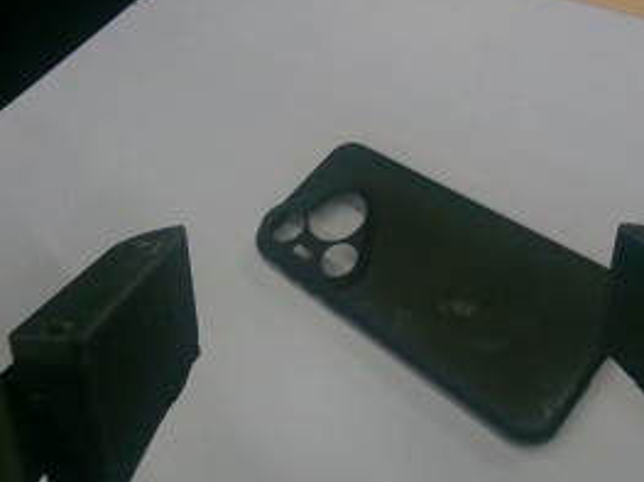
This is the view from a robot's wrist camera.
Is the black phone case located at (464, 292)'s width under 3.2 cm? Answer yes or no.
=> No.
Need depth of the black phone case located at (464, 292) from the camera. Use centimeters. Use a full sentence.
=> Looking through the camera, the black phone case located at (464, 292) is about 22.1 cm away.
